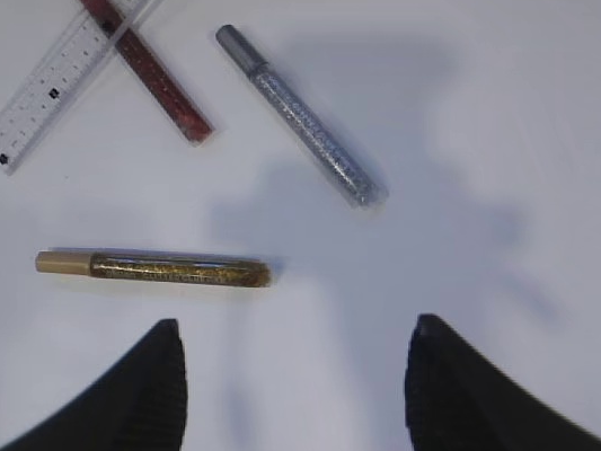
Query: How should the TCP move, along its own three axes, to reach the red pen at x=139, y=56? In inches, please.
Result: 3.2 inches left, then 1.0 inches up, then 8.9 inches forward.
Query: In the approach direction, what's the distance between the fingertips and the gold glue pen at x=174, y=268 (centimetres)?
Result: ~16.1 centimetres.
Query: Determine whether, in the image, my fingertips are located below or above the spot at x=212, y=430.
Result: Above.
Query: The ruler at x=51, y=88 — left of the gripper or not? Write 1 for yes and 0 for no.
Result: 1
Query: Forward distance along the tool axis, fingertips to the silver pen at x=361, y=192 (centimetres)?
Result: ~16.8 centimetres.
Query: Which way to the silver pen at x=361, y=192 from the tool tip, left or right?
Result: Right.
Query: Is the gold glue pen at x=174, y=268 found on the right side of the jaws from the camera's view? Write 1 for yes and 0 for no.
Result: 0
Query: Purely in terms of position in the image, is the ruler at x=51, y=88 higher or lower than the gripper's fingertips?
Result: Higher.
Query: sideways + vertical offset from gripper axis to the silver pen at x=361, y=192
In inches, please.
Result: 1.5 inches right, then 1.4 inches down.
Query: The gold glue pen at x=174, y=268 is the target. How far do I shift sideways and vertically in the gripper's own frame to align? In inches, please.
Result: 2.4 inches left, then 3.0 inches down.
